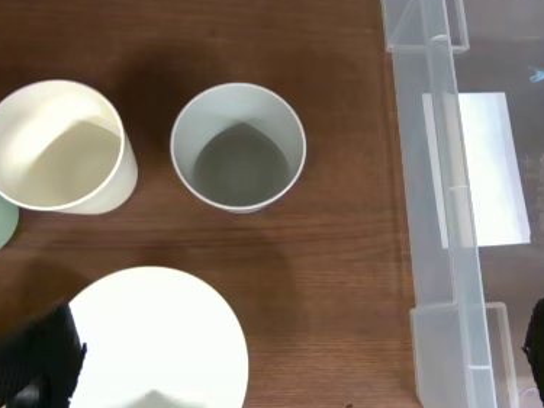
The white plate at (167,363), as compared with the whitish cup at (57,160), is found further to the right in the image.
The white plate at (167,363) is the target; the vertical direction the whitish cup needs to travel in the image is down.
